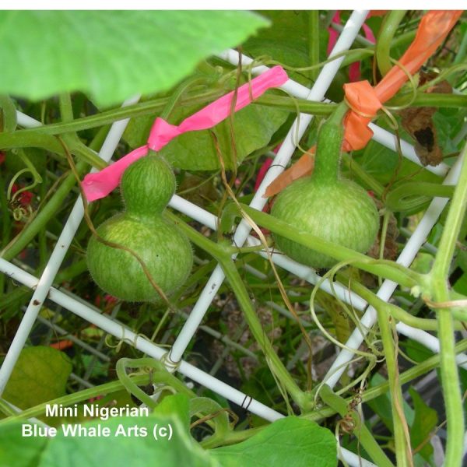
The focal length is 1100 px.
[request] Is the breadth of the orange ribbon seen at (x=380, y=93) smaller than 10 mm? (Y/N)
[reply] N
[request] Set the gripper width for the green stem seen at (x=246, y=309): how wide is it?
[reply] 9 mm
[request] Determine whether the green gourd seen at (x=327, y=203) is narrower than 30 mm. (Y/N)
[reply] N
